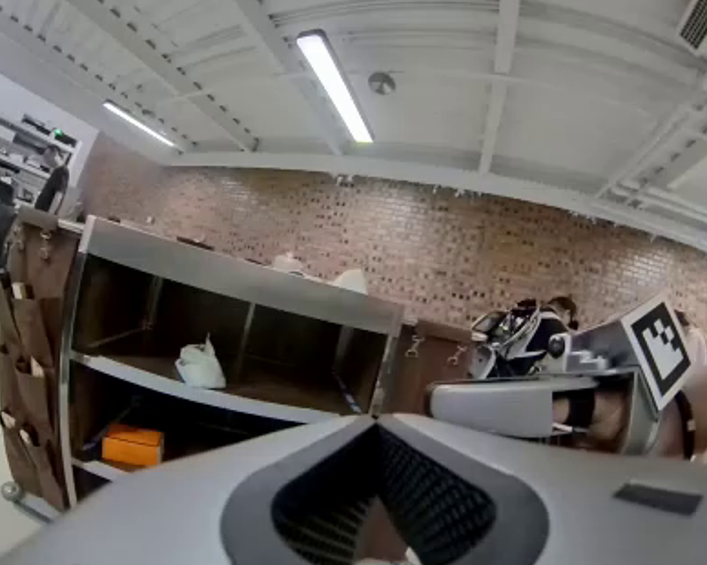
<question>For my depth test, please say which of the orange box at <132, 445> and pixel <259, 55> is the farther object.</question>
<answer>Pixel <259, 55> sits farther back.</answer>
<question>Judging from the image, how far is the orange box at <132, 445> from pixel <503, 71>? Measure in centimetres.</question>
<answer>~249 centimetres</answer>
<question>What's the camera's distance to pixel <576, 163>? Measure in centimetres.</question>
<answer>Roughly 205 centimetres from the viewpoint.</answer>
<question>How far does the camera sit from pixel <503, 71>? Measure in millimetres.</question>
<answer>1371 millimetres.</answer>
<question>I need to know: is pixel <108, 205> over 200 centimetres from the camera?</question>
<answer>yes</answer>
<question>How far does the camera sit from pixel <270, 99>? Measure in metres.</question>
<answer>2.53 metres or so.</answer>
